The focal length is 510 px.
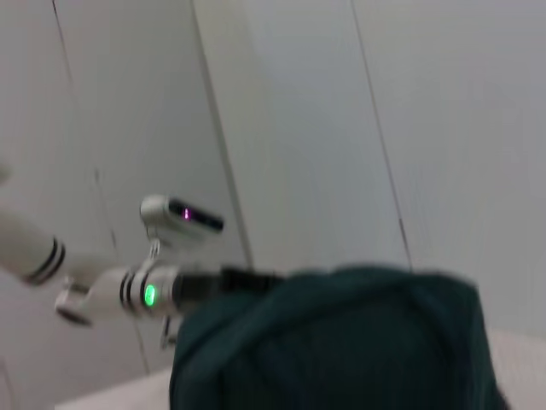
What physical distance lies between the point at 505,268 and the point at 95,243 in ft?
3.658

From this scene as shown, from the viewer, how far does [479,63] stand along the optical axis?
2.020 ft

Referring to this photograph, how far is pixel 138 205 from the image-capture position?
146.3 cm

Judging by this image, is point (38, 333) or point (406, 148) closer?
point (406, 148)

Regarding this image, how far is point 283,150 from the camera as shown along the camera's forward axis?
1148 millimetres

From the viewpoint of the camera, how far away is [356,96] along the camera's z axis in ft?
2.792

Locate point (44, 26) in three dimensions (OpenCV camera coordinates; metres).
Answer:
(-0.622, -0.478, 1.387)

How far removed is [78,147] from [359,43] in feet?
2.989

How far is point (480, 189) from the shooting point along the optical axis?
2.160ft

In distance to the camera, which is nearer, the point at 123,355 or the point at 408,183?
the point at 408,183

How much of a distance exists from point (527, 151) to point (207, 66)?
1.061 metres

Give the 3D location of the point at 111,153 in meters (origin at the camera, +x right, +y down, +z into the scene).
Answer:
(-0.465, -0.148, 1.441)

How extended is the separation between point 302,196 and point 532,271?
56.2 centimetres

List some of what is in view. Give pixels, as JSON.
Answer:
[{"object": "bag", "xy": [333, 342]}]

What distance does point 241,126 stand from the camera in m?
1.355

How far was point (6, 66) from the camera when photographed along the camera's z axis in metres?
1.366

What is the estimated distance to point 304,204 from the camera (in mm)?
1115
